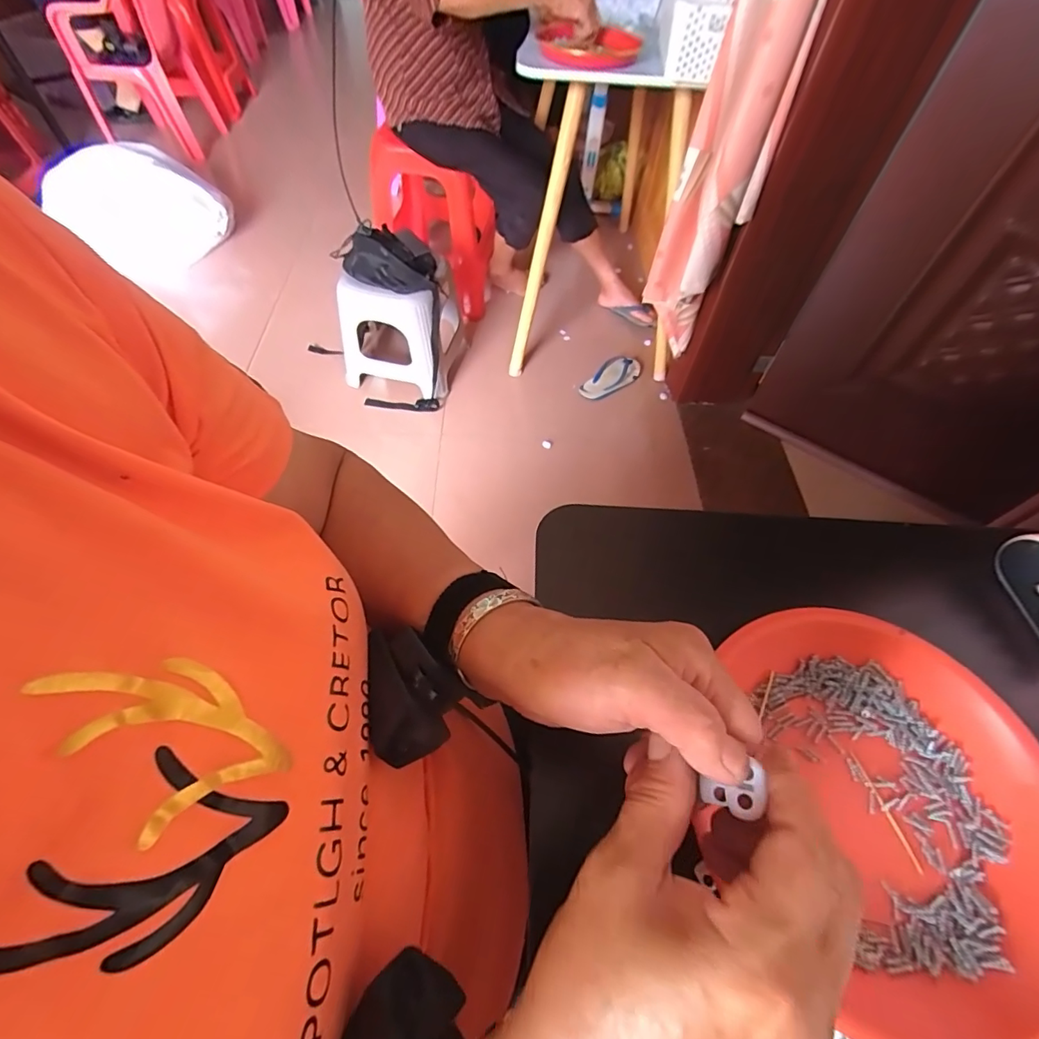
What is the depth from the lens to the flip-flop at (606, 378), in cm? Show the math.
Opposite edges: (579, 394), (638, 361)
True size parallel to the image plane: about 21.5 cm
Size in pixels = sqrt((638 - 579)^2 + (394 - 361)^2) = 68 px
Focal length: about 490 px
Distance = focal length * true size / size in pixels = 490 * 21.5 / 68 = 154.9 cm
